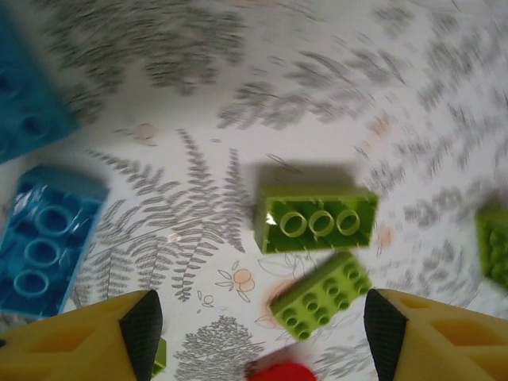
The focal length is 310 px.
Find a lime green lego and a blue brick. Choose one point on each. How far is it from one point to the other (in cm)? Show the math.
Lime green lego: at (325, 293), depth ≈ 19.5 cm
Blue brick: at (57, 205), depth ≈ 12.7 cm
Offset in the image plane ≈ 13.9 cm
Depth offset = 19.5 − 12.7 = 6.8 cm
Straight-line distance = √(offset in the image plane² + depth offset²) = √(13.9² + 6.8²) = 15.5 cm
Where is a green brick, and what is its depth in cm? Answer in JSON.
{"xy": [493, 218], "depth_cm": 21.3}
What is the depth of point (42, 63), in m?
0.127
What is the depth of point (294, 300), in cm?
19.3
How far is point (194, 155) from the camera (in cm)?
15.6
